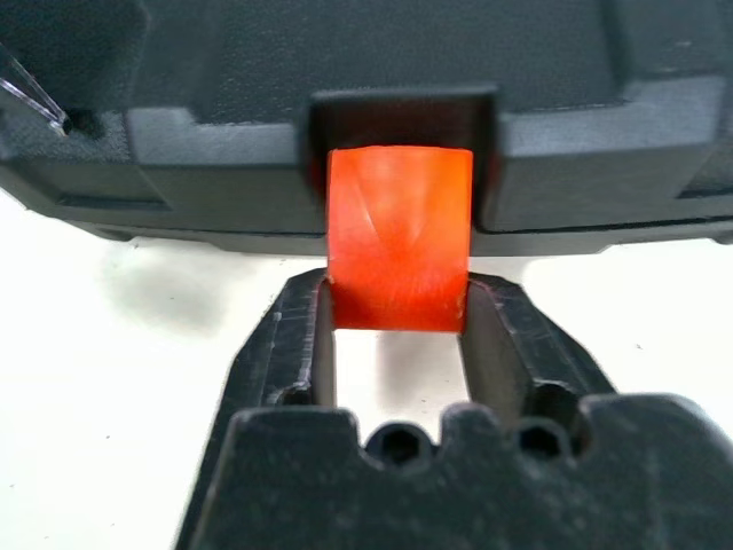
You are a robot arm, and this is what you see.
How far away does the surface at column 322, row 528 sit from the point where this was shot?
The surface at column 322, row 528 sits about 0.047 m away.
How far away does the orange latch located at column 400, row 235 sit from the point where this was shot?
The orange latch located at column 400, row 235 sits about 0.091 m away.
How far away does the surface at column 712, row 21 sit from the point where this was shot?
The surface at column 712, row 21 sits about 0.078 m away.
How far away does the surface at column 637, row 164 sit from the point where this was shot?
The surface at column 637, row 164 sits about 0.081 m away.
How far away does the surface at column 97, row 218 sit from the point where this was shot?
The surface at column 97, row 218 sits about 0.123 m away.
